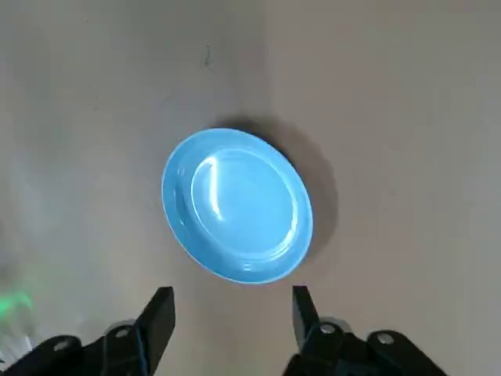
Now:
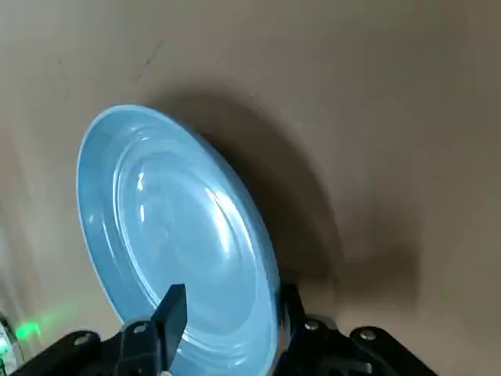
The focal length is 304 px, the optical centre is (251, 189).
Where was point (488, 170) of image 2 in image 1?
[306, 149]
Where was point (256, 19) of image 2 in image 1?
[227, 91]
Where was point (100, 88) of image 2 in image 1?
[127, 109]
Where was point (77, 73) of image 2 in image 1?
[107, 98]
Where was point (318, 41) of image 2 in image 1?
[252, 104]
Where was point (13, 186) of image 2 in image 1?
[13, 174]
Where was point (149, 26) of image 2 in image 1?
[168, 83]
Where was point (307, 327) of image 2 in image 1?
on the gripper
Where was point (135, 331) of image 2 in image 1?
on the gripper
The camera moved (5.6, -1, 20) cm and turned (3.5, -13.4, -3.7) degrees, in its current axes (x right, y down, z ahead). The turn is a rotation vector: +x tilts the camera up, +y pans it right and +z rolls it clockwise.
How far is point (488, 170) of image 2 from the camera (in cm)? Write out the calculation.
Same point in image 1: (306, 149)
Lens distortion: small
Without the rotation = (306, 149) rotated by (-3.5, 13.4, 3.7) degrees = (386, 172)
Shift in x = 386 - 488 = -102 px
Pixels from centre = 386 - 251 = 135 px
Depth = (focal length * move right - pixels from centre * move ahead) / shift = (304 * 5.6 - 135 * 20) / (-102) = (1702.4 - 2700) / (-102) = -997.6 / (-102) = 9.8 cm
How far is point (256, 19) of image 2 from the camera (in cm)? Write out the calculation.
Same point in image 1: (227, 91)
Lens distortion: small
Without the rotation = (227, 91) rotated by (-3.5, 13.4, 3.7) degrees = (304, 111)
Shift in y = 111 - 19 = 92 px
Pixels from centre = 111 - 189 = -78 px
Depth = (focal length * move down - pixels from centre * move ahead) / shift = (304 * (-1) - (-78) * 20) / 92 = (-304 - (-1560)) / 92 = 1256 / 92 = 13.7 cm
